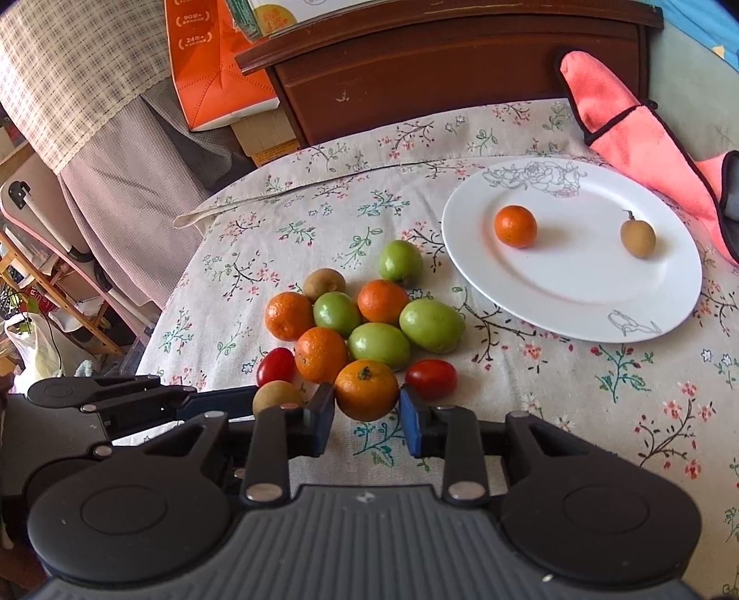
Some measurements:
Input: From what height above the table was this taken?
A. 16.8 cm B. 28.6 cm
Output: A.
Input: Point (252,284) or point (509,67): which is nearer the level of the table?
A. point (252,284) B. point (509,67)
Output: A.
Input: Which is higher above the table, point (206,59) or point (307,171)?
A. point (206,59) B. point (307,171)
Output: A.
